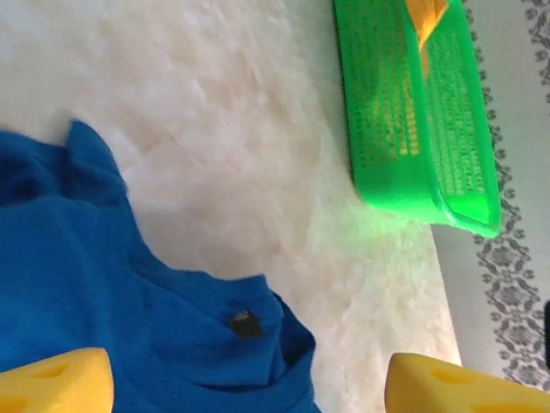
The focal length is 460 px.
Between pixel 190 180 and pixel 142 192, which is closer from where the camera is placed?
pixel 142 192

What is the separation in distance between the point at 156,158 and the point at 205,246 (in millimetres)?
68

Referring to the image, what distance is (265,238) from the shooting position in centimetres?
36.7

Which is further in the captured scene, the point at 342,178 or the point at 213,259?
the point at 342,178

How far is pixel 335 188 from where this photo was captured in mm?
475

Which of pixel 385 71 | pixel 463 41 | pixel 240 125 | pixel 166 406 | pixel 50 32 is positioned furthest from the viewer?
pixel 463 41

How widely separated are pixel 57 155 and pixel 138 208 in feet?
0.19

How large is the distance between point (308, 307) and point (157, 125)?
200mm

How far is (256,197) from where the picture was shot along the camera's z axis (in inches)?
14.50

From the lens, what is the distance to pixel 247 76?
1.275ft

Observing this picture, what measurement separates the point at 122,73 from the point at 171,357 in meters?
0.18

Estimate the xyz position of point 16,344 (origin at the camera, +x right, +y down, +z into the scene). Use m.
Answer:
(-0.084, 0.045, 0.144)

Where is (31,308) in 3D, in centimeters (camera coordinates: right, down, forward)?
(-8.1, 3.4, 14.8)

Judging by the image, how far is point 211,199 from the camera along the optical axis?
0.33m

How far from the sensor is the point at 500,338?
0.71 m

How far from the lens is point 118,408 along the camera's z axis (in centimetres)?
17.6

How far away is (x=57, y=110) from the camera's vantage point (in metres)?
0.24

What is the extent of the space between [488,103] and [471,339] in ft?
1.19

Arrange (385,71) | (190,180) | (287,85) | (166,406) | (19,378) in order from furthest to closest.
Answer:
(385,71) → (287,85) → (190,180) → (166,406) → (19,378)

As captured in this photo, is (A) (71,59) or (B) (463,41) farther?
(B) (463,41)

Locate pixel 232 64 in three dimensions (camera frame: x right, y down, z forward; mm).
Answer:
(-35, -116, 375)

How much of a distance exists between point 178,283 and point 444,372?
14.6cm

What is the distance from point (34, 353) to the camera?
0.491 ft
